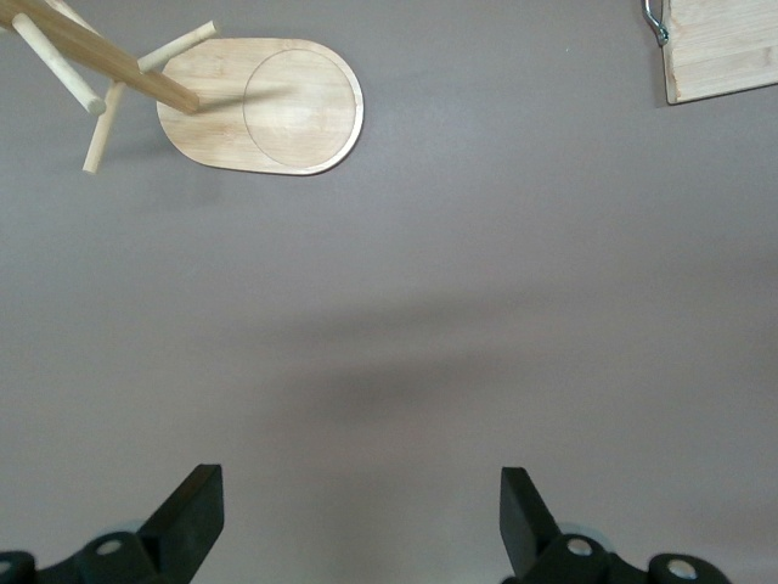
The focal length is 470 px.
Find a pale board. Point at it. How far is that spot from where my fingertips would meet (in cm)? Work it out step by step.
Where the fingertips would meet: pixel (363, 475), depth ≈ 16.4 cm
Pale board: pixel (282, 108), depth ≈ 49.7 cm
Ahead = object depth - fingertip depth = 49.7 - 16.4 = 33.3 cm
Right of the fingertips ≈ -10.6 cm
Down from the fingertips ≈ -26.2 cm
Total distance = sqrt(ahead^2 + right^2 + down^2) = sqrt(33.3^2 + (-10.6)^2 + (-26.2)^2) = 43.7 cm
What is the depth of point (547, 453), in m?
0.581
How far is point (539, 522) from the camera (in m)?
0.115
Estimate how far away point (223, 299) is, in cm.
54.4
